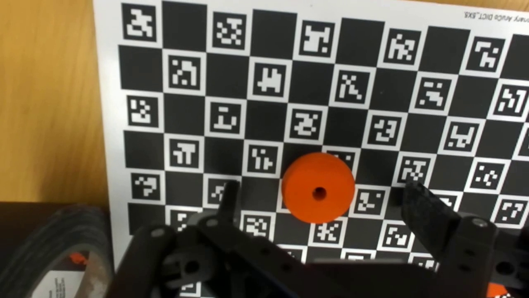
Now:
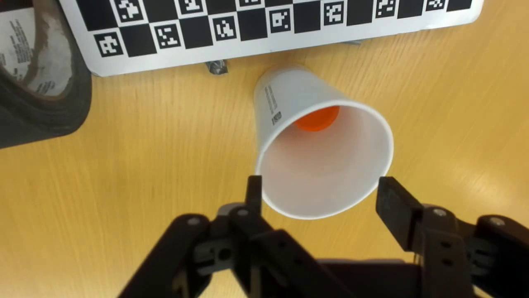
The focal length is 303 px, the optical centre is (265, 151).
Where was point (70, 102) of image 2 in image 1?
out of view
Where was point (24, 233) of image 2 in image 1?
out of view
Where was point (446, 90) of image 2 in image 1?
out of view
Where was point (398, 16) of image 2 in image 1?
out of view
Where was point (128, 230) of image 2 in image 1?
out of view
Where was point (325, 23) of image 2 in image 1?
out of view
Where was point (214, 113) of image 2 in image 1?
out of view
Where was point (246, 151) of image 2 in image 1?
out of view
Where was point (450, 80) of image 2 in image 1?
out of view
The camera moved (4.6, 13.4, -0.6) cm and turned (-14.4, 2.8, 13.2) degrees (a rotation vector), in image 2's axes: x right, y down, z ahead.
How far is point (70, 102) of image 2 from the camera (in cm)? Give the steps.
Match in image 1: out of view, so can't triangulate
Estimated depth: about 18.1 cm
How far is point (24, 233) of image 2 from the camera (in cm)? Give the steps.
Match in image 1: out of view, so can't triangulate
Estimated depth: about 31.1 cm
